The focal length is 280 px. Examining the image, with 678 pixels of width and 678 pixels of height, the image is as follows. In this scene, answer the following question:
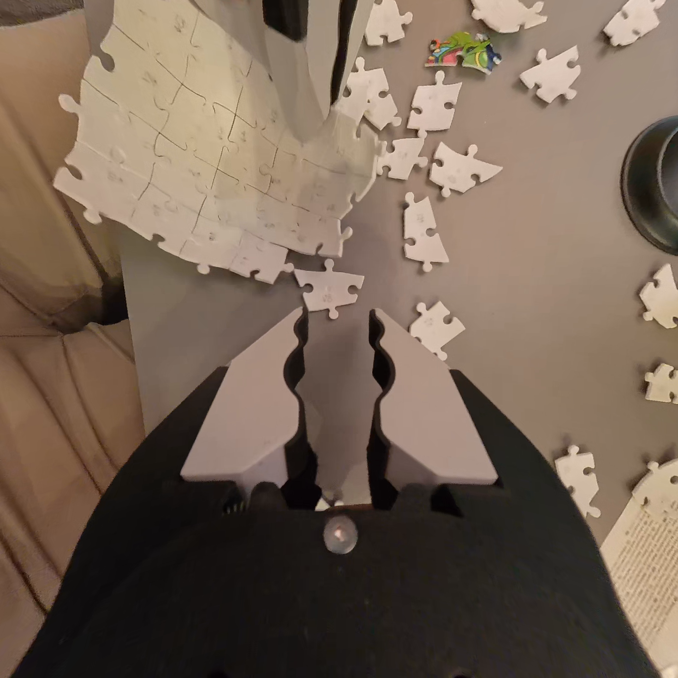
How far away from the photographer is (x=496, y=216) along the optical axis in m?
0.18

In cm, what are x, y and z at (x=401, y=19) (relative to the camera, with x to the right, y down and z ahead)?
(3.8, -19.3, 17.2)

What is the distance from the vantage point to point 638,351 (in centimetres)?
17.9

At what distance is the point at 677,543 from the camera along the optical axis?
0.18 metres

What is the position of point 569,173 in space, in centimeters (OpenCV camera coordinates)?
(14.5, -10.4, 17.9)

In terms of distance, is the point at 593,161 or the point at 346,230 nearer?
the point at 346,230

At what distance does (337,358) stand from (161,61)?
158 millimetres

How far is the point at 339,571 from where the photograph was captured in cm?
4.5

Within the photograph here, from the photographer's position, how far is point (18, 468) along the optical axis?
0.17 meters

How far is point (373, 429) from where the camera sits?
7.8 centimetres

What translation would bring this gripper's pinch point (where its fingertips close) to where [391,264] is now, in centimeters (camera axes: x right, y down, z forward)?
(3.1, -3.0, 1.9)

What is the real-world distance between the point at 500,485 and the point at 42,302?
0.32 meters

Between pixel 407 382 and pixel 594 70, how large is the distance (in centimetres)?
25.1

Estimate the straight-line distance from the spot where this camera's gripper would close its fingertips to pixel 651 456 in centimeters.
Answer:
21.5

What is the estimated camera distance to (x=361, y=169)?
142 millimetres

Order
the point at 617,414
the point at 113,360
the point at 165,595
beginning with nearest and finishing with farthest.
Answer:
the point at 165,595
the point at 617,414
the point at 113,360

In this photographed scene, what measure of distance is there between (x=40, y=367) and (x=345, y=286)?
0.22 metres

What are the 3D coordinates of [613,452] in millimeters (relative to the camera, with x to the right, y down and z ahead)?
(170, 70, 176)

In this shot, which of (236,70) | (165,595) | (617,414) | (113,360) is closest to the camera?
(165,595)

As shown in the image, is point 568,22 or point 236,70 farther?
point 568,22

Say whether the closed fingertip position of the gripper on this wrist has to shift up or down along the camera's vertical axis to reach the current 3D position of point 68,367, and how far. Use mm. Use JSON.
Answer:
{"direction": "down", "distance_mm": 36}

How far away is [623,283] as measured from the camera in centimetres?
17.9

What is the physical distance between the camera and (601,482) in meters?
0.17

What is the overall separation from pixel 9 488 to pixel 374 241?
26.3cm

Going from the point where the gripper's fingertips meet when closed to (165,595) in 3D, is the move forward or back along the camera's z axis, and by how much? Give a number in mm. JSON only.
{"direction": "back", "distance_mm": 110}

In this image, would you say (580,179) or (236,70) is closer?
(236,70)

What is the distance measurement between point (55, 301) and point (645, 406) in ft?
1.43
